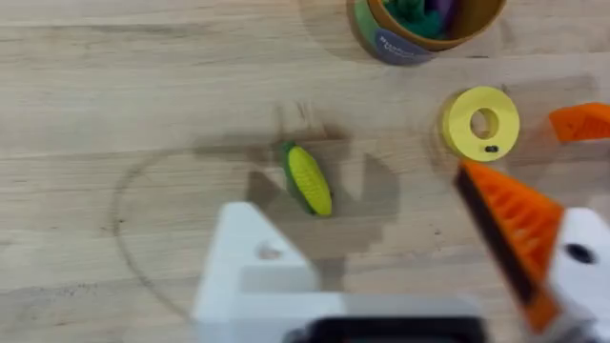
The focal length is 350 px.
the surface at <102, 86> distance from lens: 39 centimetres
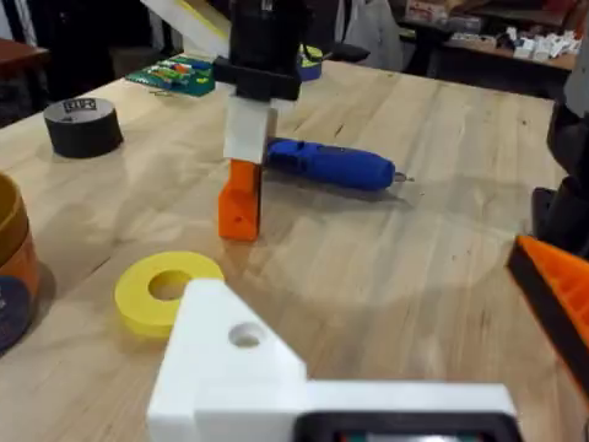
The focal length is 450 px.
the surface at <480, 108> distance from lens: 80 centimetres
